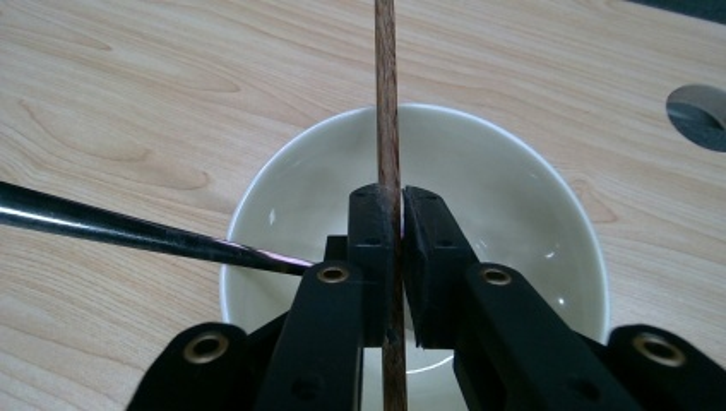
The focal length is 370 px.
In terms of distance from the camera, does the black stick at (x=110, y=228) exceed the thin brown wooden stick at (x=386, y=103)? no
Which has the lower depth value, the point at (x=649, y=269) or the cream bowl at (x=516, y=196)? cream bowl at (x=516, y=196)
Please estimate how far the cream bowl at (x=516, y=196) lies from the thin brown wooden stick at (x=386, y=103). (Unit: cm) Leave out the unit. 6.7
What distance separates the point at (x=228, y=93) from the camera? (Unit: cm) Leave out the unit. 23.4
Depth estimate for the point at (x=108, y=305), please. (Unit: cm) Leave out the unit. 18.2
